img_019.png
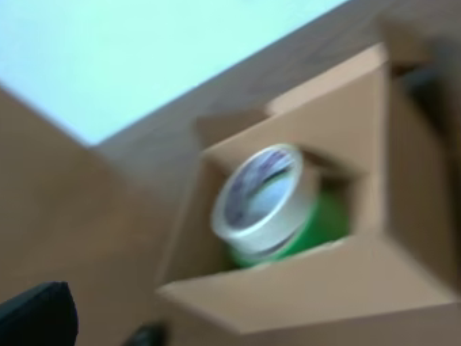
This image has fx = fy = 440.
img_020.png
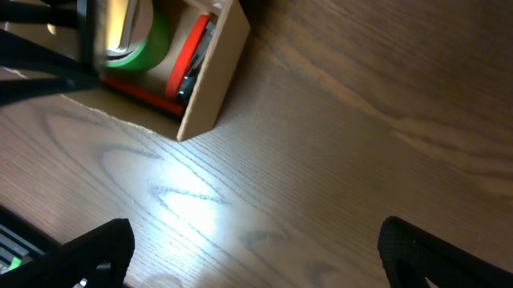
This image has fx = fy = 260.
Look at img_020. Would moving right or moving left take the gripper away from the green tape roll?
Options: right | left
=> right
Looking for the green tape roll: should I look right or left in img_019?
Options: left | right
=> right
